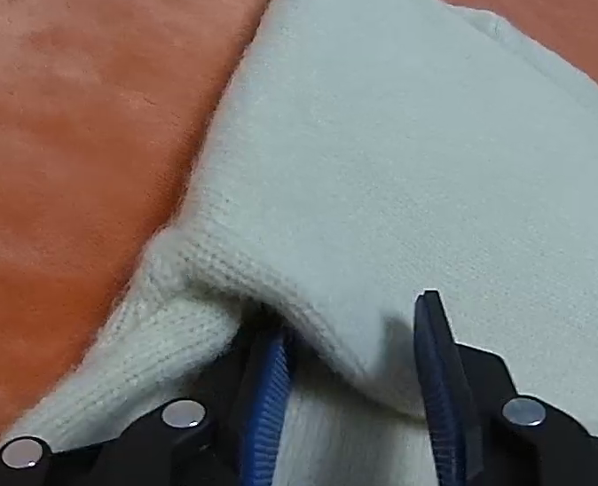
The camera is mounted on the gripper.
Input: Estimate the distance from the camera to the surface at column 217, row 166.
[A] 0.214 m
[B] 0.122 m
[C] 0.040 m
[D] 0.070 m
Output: B
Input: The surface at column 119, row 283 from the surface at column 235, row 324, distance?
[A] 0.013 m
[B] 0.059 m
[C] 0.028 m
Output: C
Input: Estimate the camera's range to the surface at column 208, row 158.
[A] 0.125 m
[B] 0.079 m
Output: A
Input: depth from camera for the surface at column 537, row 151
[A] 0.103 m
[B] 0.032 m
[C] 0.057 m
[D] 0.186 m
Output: D
